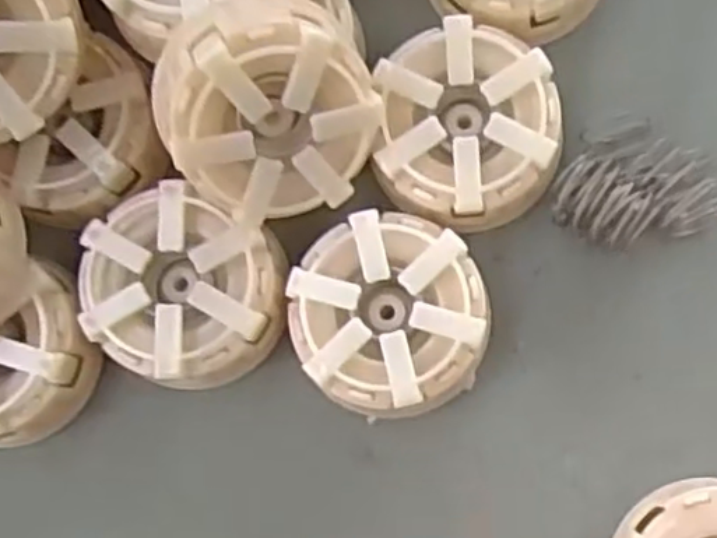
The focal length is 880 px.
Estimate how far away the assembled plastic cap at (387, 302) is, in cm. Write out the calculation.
Opposite edges: (387, 212), (387, 418)
True size: about 6.6 cm
Size in the image = 418 - 212 = 206 px
Distance from the camera = focal length * true size / size in the image = 880 * 6.6 / 206 = 28.2 cm
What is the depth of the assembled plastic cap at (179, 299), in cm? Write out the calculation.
Opposite edges: (182, 179), (182, 390)
True size: about 6.7 cm
Size in the image = 390 - 179 = 211 px
Distance from the camera = focal length * true size / size in the image = 880 * 6.7 / 211 = 27.9 cm
